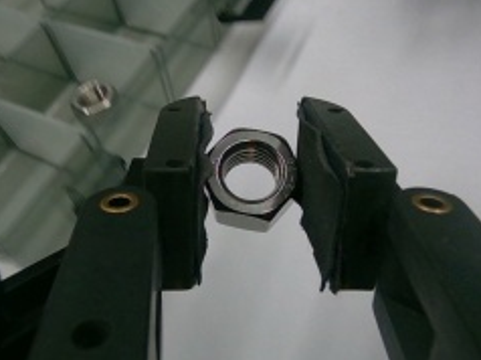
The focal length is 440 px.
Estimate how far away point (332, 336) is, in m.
0.15
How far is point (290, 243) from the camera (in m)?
0.17
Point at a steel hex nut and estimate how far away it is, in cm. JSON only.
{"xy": [239, 211], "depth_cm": 9.1}
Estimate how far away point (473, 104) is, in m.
0.20
